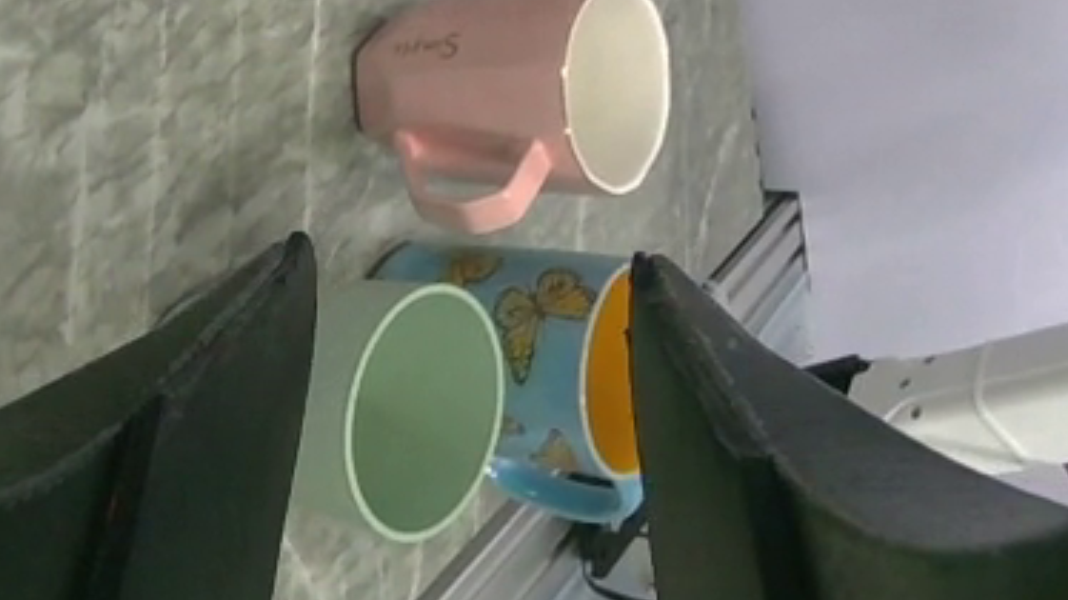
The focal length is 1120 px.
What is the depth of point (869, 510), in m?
0.067
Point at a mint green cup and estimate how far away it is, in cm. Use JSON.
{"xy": [409, 381], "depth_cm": 37.5}
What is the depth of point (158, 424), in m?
0.087
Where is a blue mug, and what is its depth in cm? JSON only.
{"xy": [566, 452], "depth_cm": 41.7}
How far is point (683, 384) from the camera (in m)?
0.102
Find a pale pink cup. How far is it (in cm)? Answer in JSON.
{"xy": [524, 90], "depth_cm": 40.0}
